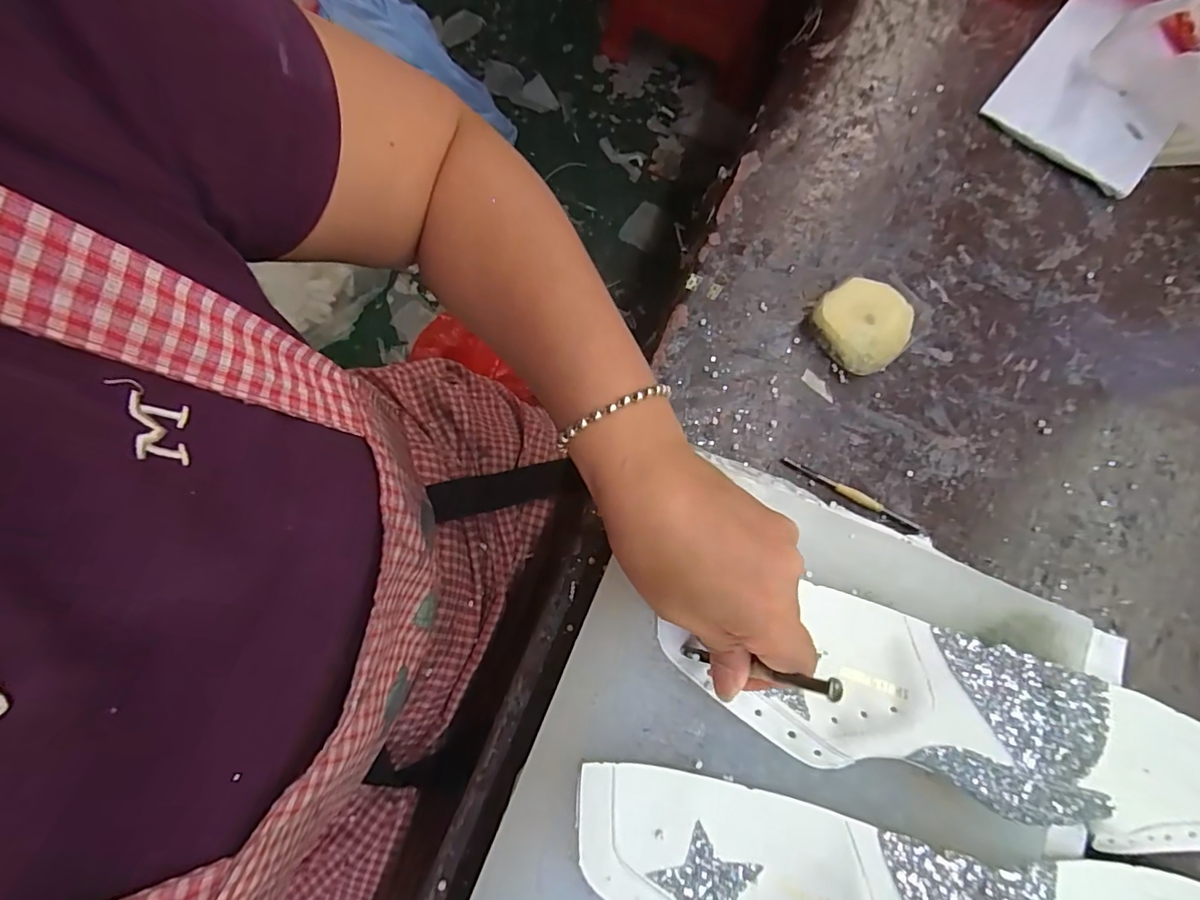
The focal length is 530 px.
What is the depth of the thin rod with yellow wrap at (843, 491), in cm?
36.1
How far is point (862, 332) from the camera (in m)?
0.363
